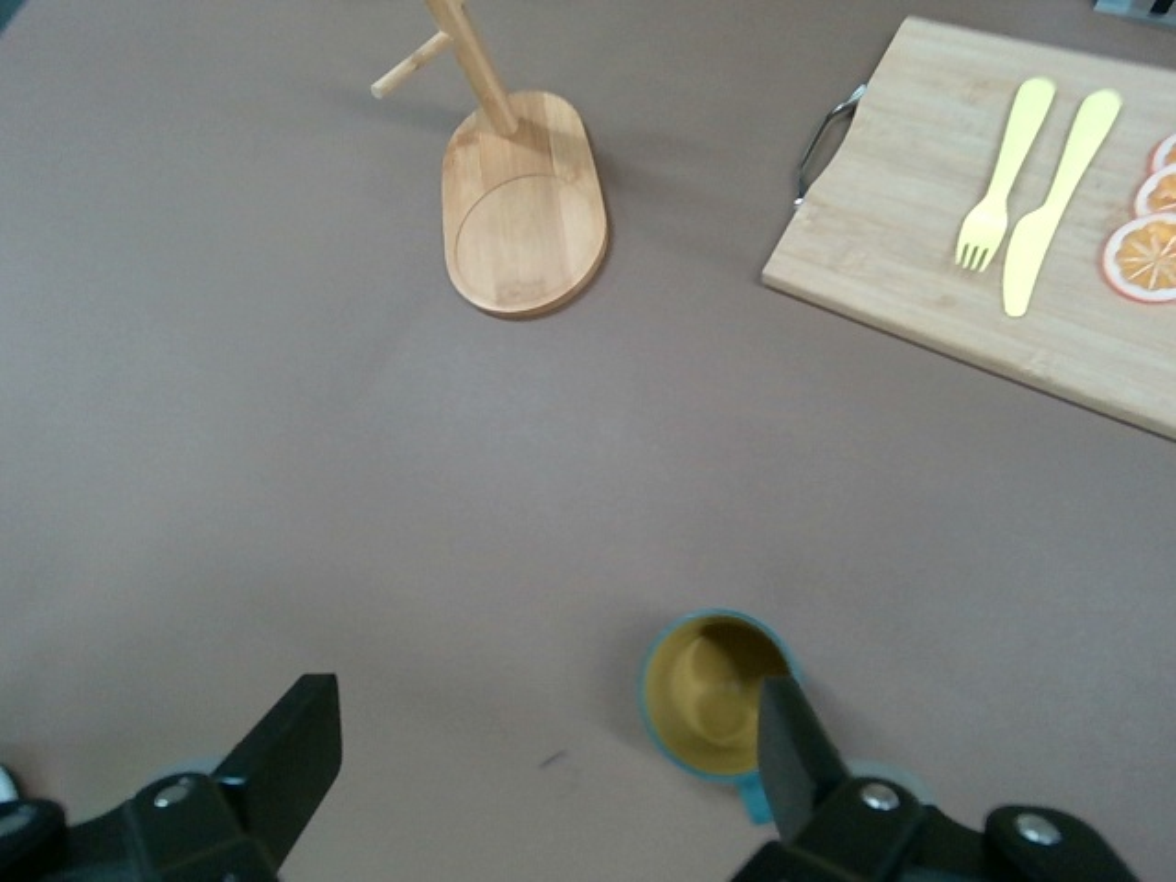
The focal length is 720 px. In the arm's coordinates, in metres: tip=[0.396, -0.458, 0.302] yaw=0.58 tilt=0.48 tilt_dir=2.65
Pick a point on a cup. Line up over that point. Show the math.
Cup: pixel (713, 689)
Spot straight below the gripper: (696, 700)
Offset right in the image ~ 0.010 m
Offset up in the image ~ 0.006 m
Image right, in the arm's axes = (cos(yaw), sin(yaw)) = (cos(0.58), sin(0.58)) = (0.836, 0.548)
Image up, in the arm's axes = (-sin(yaw), cos(yaw)) = (-0.548, 0.836)
Move = offset right * image right + offset up * image up = 0.010 * (0.836, 0.548) + 0.006 * (-0.548, 0.836) = (0.005, 0.010) m
New position = tip + move = (0.396, -0.458) + (0.005, 0.010) = (0.401, -0.448) m
Length of the move = sqrt(0.005**2 + 0.010**2) = 0.011 m
Lined up already (within 0.02 m)? 0.011 < 0.02, so yes
